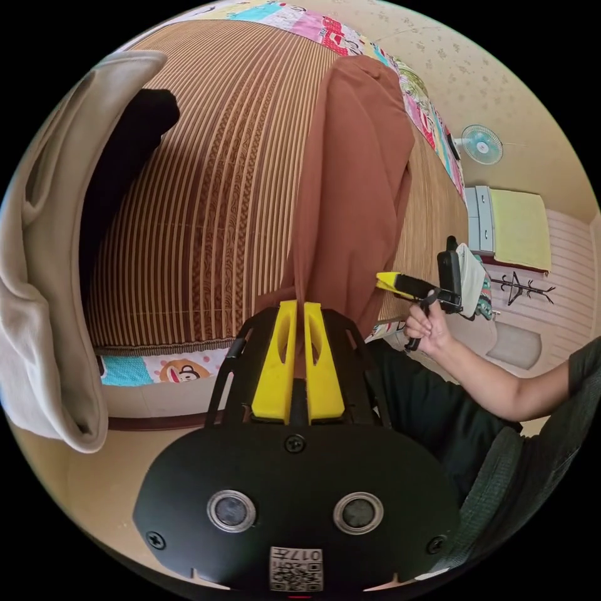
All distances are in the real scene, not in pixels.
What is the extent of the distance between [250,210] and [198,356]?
21.9 centimetres

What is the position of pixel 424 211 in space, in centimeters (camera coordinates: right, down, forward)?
(41.3, -32.7, 46.9)

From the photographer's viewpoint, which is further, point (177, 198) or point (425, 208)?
point (425, 208)

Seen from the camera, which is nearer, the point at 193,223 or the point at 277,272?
the point at 193,223

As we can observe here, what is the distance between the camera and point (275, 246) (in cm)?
24.8

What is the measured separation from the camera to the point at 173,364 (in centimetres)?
20.6

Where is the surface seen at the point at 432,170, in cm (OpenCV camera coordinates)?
(55.5, -58.3, 49.3)

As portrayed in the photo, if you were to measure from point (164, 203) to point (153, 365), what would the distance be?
218 mm

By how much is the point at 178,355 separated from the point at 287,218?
10.00 inches

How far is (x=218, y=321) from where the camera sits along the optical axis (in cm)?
22.8

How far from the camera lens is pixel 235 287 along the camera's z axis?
0.23 metres

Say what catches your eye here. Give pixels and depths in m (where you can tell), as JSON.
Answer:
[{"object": "pants", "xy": [349, 188]}, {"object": "mat", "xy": [220, 157], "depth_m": 0.171}]

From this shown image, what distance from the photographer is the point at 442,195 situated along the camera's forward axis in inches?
22.32

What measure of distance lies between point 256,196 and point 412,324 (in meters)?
0.35

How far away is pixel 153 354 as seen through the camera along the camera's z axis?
185 mm

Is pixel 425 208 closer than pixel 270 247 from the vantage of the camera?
No

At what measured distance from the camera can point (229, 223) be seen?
0.21 m

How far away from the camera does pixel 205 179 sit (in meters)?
0.17
